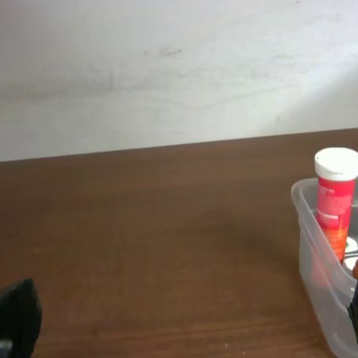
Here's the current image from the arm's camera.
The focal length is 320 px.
Is the tube at pixel (x=337, y=200) to the gripper's left or to its right?

To center on the tube at pixel (x=337, y=200), the arm must translate right.

How much reach is still needed along the approach axis to get level with the tube at pixel (x=337, y=200)?

Looking down the gripper's axis, the fingertips are behind the tube at pixel (x=337, y=200) by 6.0 inches.

